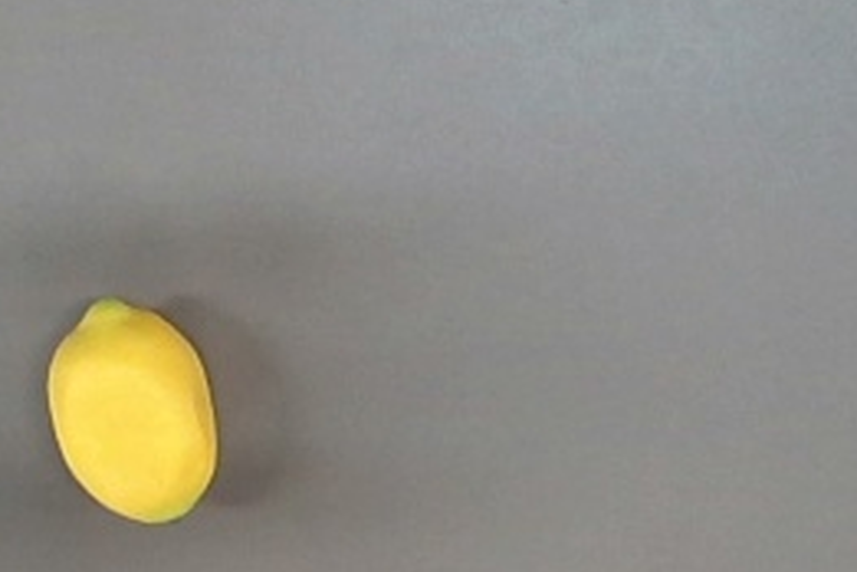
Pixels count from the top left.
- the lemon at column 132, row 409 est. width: 6.2 centimeters.
